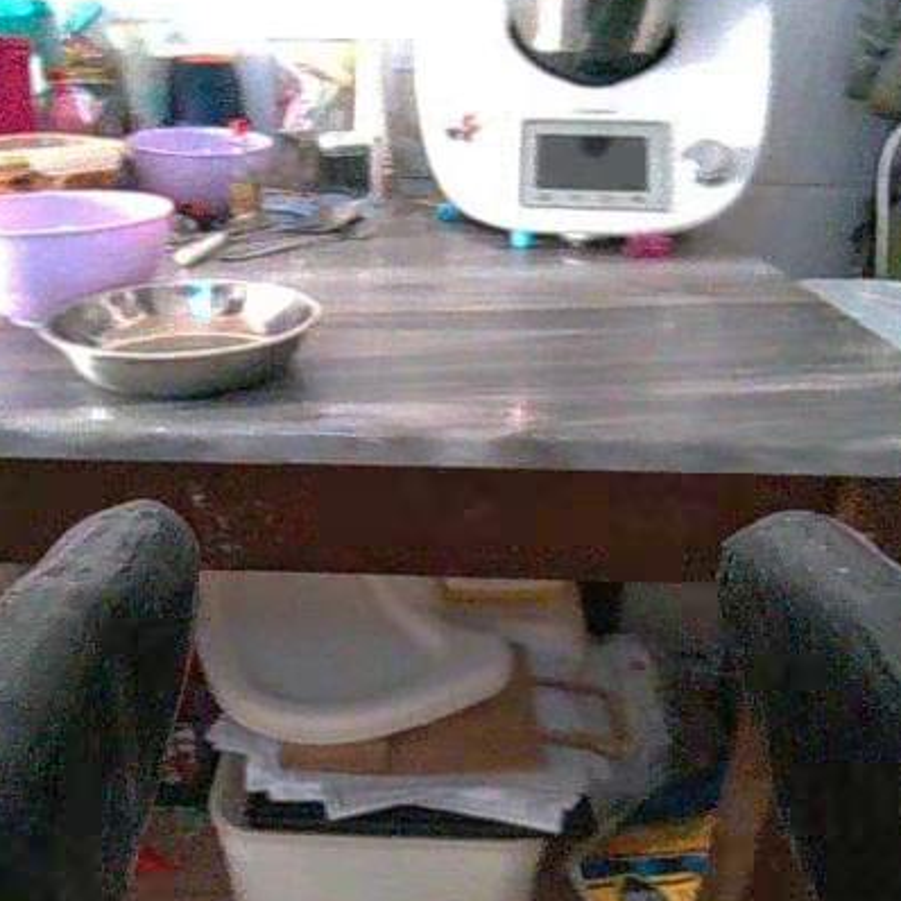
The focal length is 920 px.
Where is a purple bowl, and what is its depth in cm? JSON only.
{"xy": [21, 254], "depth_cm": 49.6}
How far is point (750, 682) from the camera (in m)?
0.097
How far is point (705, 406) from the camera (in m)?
0.440
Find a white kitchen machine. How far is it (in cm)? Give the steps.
Location: (589, 96)
Edge pixels: (417, 103), (768, 103)
Span in the image = 768 - 417 = 351 px
Real span ≈ 29.0 cm
Depth = focal length · real span / span in the image = 920 · 29.0 / 351 = 76.0 cm
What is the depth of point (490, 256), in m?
0.737
